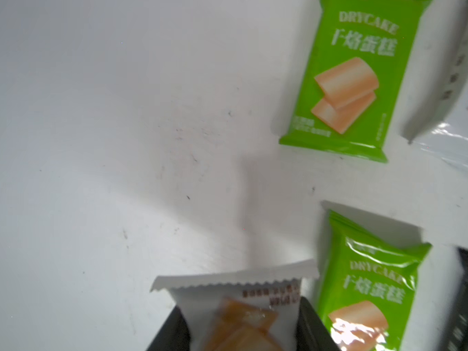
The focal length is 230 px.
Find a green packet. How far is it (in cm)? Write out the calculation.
Location: (374, 5)
Edges: (311, 50), (404, 71)
Size in pixels = √((404 - 311)² + (71 - 50)²) = 95 px
Actual size ≈ 4.4 cm
Depth = focal length · actual size / size in pixels = 230 · 4.4 / 95 = 10.7 cm
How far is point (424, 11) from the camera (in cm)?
10.8
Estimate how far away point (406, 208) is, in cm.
12.4
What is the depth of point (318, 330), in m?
0.074
